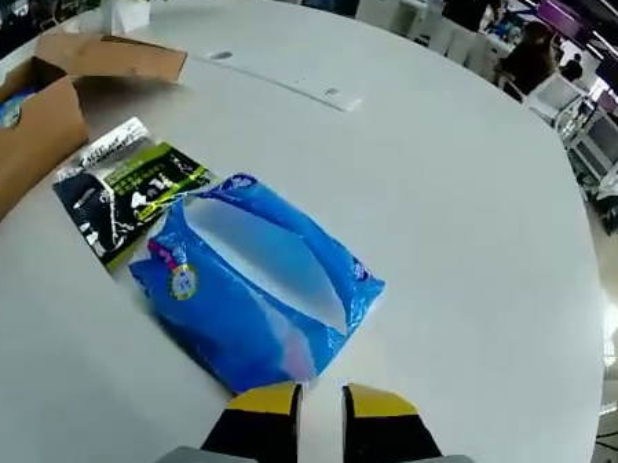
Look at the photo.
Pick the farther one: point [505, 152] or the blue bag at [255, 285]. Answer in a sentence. The more distant is point [505, 152].
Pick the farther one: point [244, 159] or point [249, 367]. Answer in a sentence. The more distant is point [244, 159].
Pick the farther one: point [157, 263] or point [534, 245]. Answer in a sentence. The more distant is point [534, 245].
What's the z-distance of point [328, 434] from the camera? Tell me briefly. About 14.1cm.
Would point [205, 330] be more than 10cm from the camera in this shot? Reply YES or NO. YES
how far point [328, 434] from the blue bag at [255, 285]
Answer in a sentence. They're about 10.0cm apart.
